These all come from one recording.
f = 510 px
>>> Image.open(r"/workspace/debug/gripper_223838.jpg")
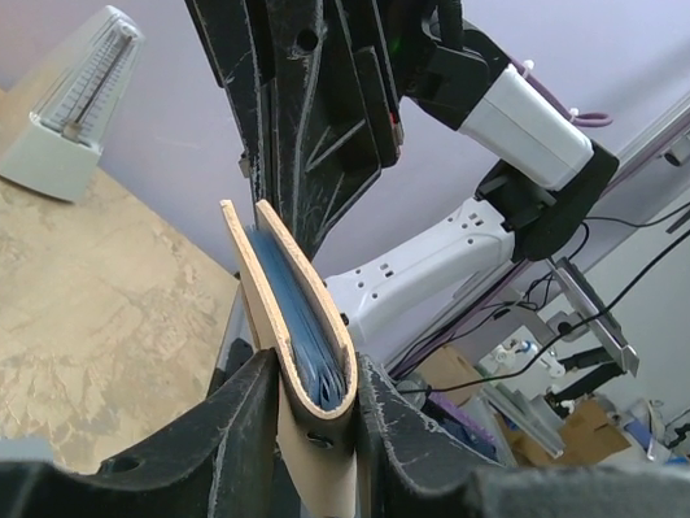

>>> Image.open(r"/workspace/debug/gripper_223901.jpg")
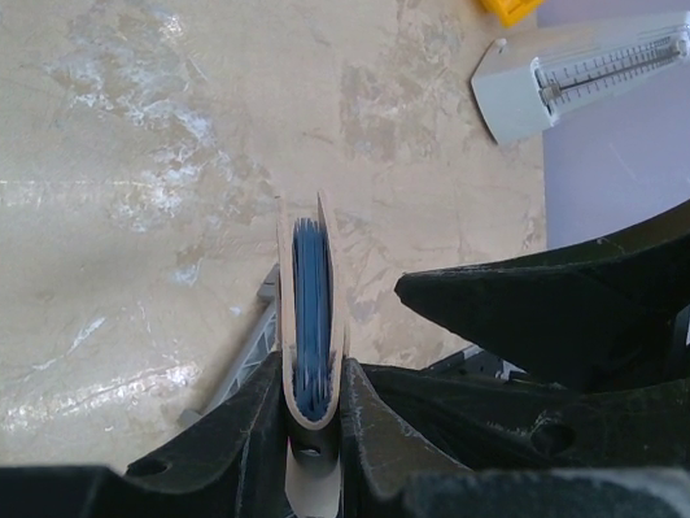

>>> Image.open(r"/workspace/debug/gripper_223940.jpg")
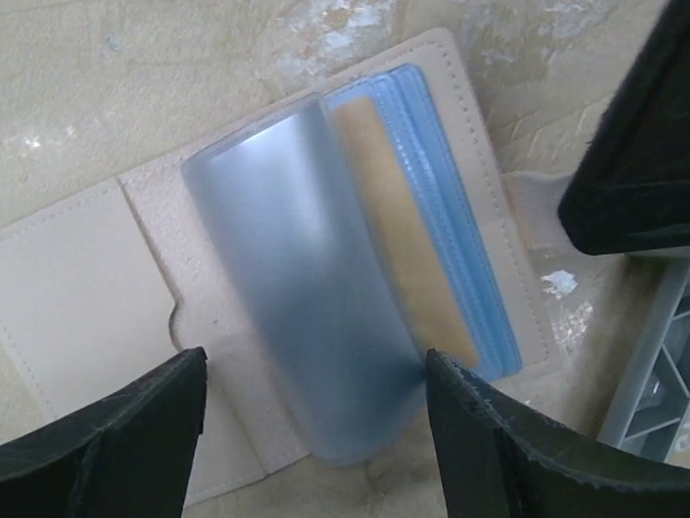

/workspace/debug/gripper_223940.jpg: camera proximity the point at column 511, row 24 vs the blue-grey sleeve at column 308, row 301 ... blue-grey sleeve at column 308, row 301
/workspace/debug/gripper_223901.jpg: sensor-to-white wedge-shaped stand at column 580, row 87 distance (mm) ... 536
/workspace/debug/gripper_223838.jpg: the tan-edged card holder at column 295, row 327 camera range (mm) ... 126
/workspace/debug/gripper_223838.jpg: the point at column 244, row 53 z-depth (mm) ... 187
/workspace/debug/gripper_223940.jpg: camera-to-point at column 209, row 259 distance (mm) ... 163
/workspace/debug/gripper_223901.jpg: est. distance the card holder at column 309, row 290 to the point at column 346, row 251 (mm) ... 314
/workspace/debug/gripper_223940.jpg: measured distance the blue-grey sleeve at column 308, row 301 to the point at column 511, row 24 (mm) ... 109
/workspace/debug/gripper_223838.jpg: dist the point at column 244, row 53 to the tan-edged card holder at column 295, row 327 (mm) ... 113
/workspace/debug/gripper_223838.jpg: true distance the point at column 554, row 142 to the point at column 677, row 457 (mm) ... 2848
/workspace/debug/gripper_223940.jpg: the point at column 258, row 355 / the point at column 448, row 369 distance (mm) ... 66
